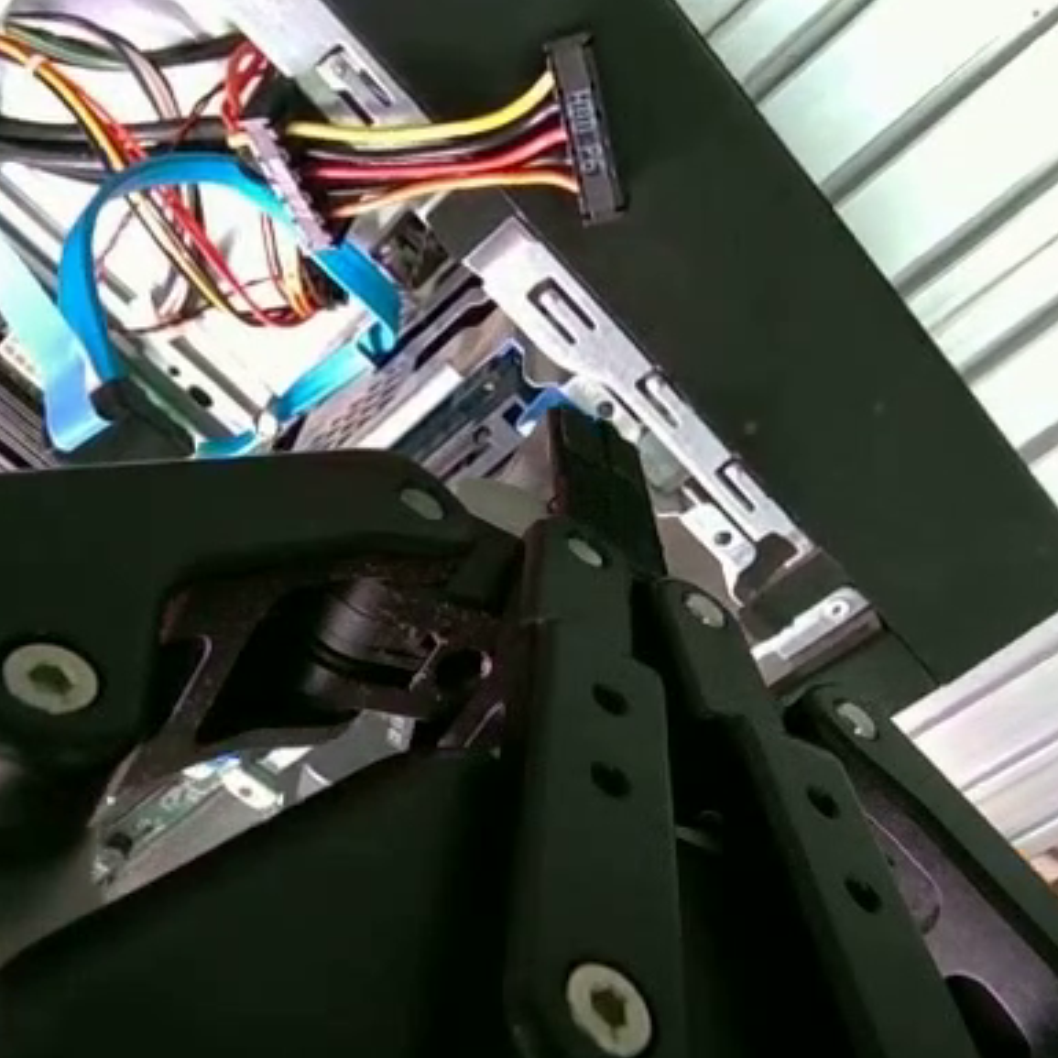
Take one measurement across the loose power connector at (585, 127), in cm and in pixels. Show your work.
True size ≈ 2.4 cm
Edge pixels: (565, 36), (606, 221)
Size in pixels = √((606 − 565)² + (221 − 36)²) = 189 px
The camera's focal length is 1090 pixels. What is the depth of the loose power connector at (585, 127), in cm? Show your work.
Distance = focal length × true size / size in pixels = 1090 × 2.4 / 189 = 13.8 cm
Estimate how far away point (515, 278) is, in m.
0.175
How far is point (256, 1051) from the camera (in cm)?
6.1
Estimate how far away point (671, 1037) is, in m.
0.065
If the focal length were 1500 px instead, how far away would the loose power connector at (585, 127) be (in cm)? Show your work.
Distance = focal length × true size / size in pixels = 1500 × 2.4 / 189 = 19.0 cm
